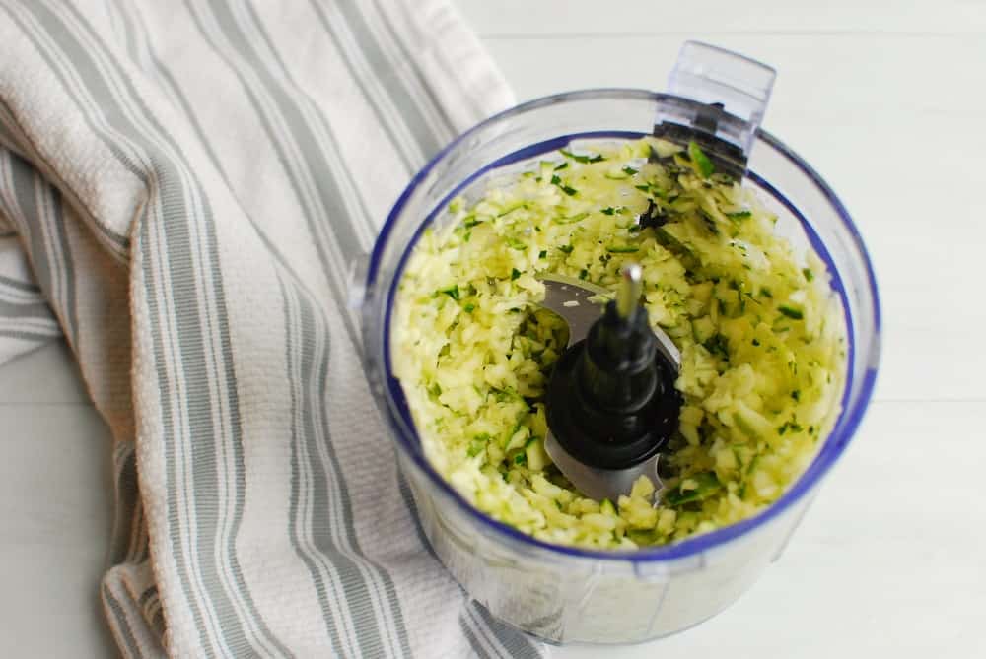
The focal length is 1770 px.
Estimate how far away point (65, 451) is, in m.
0.554
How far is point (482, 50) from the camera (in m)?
0.599
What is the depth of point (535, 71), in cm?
61.4
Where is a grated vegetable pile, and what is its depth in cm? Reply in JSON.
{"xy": [688, 292], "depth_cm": 50.3}
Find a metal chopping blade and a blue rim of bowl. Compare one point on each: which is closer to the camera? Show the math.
Metal chopping blade: pixel (580, 323), depth ≈ 51.0 cm
Blue rim of bowl: pixel (694, 541), depth ≈ 41.8 cm
Compare the depths: 41.8 < 51.0
Closer: blue rim of bowl
